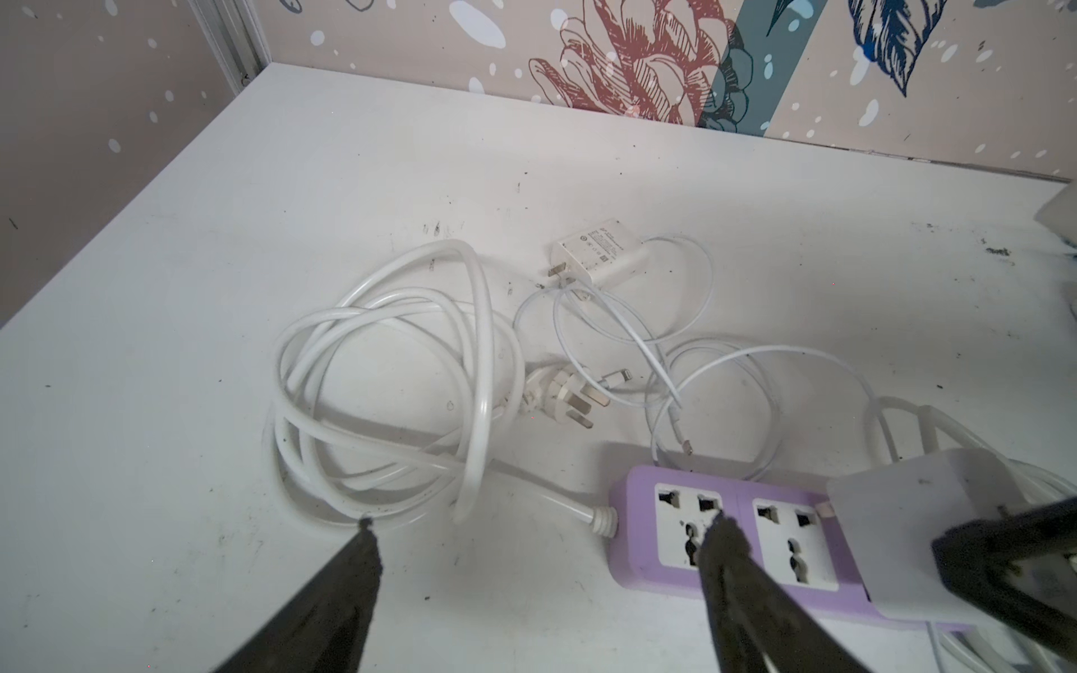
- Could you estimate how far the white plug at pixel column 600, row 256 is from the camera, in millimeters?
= 274
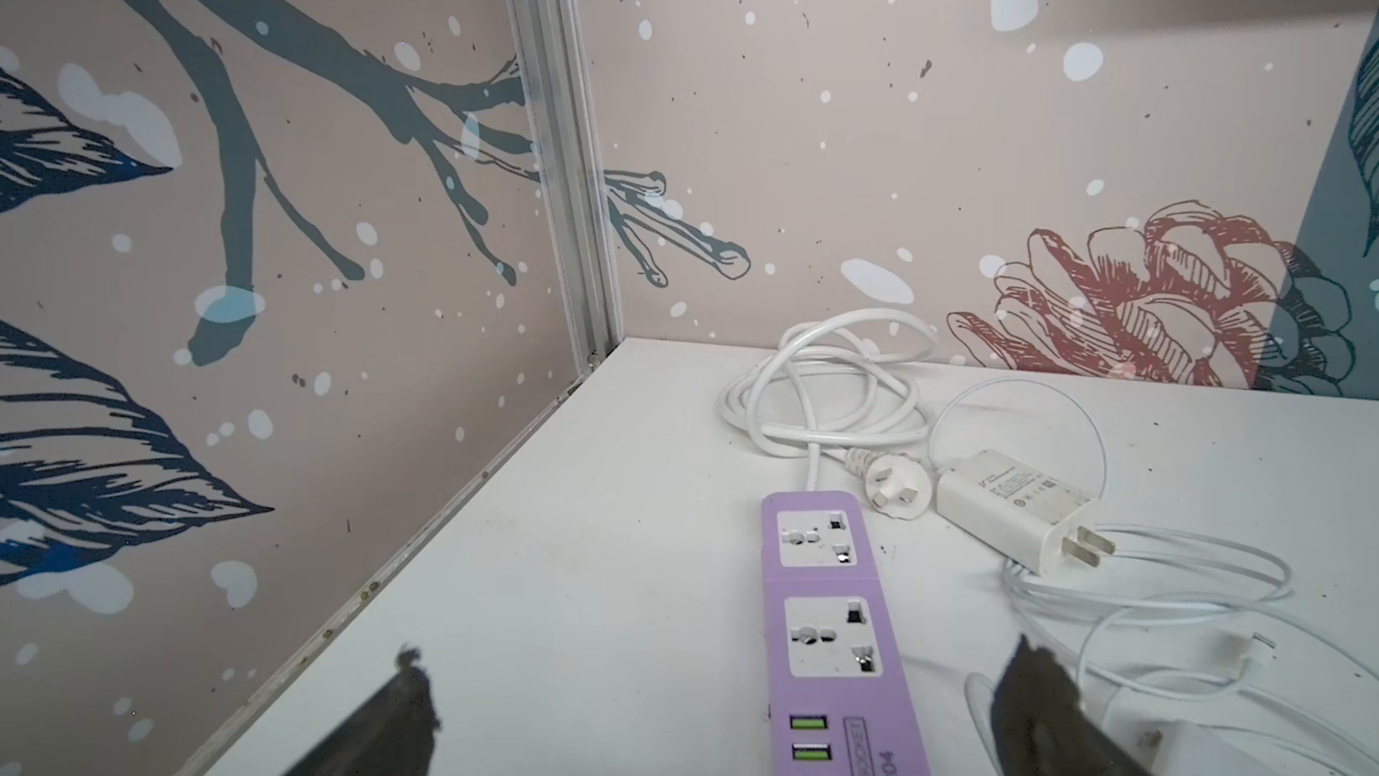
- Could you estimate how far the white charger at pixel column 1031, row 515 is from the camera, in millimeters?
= 267
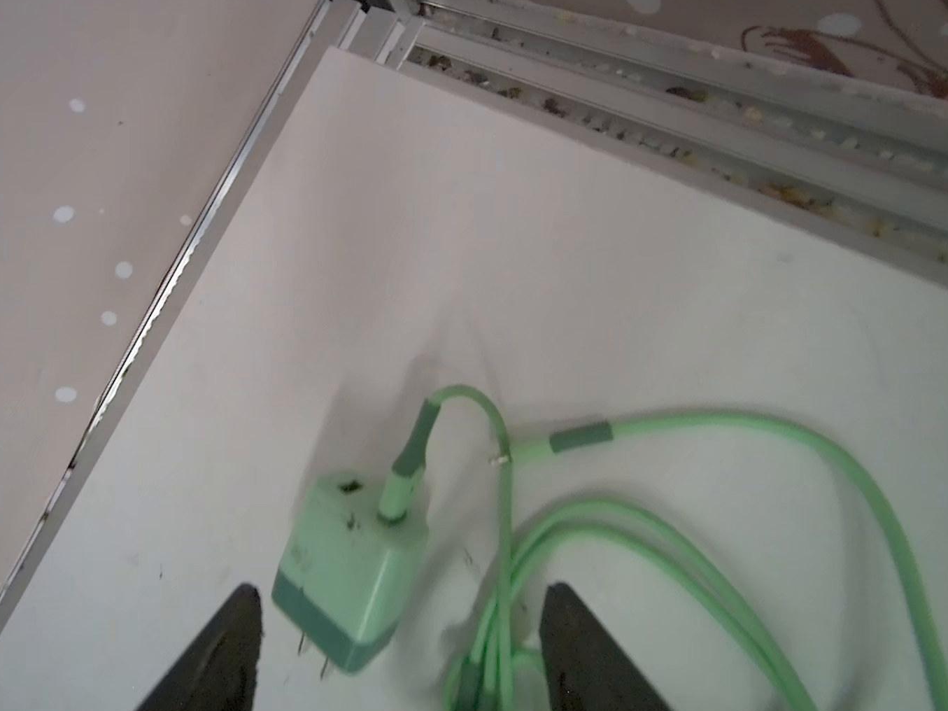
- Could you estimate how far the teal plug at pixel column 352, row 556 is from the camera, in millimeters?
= 146
